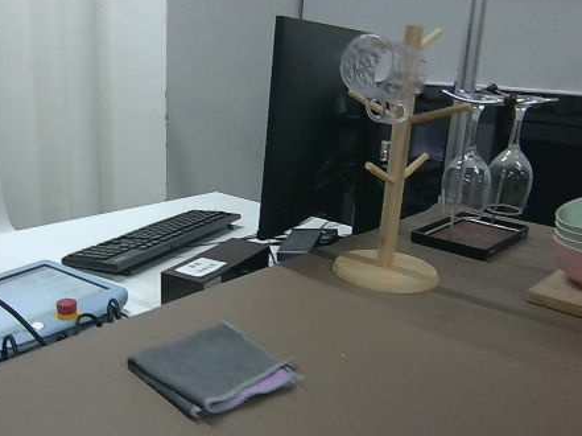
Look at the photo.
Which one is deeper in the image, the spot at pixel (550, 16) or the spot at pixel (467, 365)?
the spot at pixel (550, 16)
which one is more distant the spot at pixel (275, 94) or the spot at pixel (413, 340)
the spot at pixel (275, 94)
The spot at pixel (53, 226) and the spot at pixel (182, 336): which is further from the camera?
the spot at pixel (53, 226)
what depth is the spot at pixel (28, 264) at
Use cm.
100.1cm
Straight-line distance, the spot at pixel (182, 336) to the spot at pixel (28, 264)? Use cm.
47.7cm
